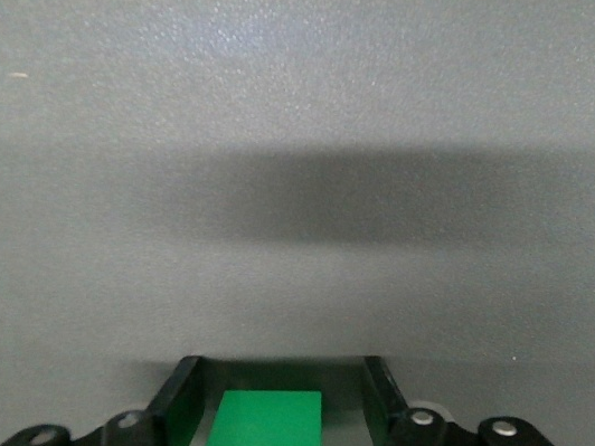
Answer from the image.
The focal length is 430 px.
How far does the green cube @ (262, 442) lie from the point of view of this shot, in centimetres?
About 12.5 centimetres.
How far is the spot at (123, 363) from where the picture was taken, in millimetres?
Maybe 147 millimetres.
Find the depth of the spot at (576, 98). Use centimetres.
Estimated at 12.0 centimetres.
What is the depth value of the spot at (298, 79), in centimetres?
That's 12.4 centimetres.
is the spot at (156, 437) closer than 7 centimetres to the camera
nope
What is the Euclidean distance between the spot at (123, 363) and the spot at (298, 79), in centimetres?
Best guess: 10.9 centimetres.
